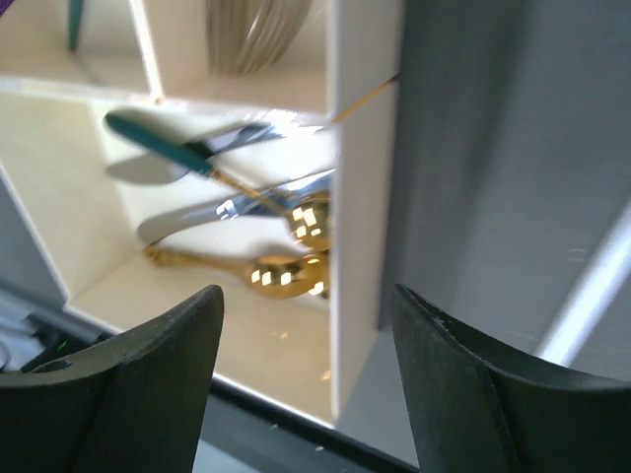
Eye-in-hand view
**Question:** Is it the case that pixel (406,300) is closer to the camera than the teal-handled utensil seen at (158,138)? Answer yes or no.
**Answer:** yes

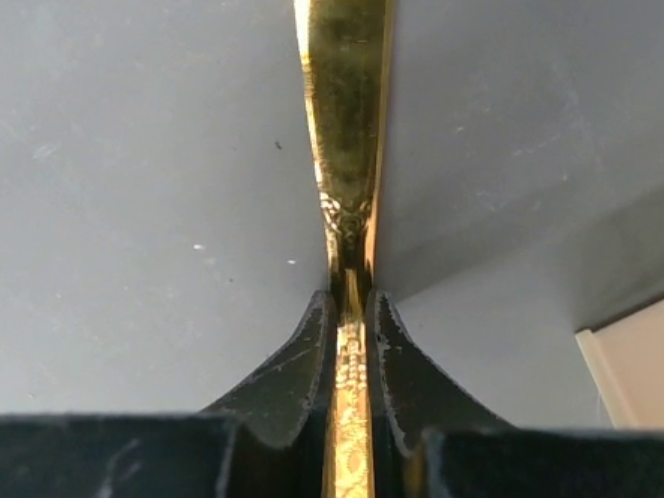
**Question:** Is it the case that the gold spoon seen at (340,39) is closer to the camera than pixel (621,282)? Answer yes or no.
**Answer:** yes

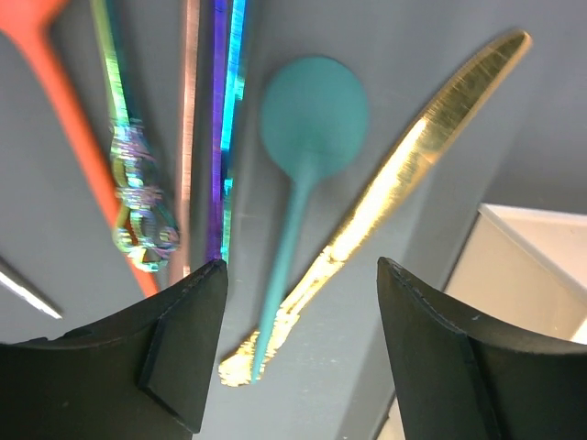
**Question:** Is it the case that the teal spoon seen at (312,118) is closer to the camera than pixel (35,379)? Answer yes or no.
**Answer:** no

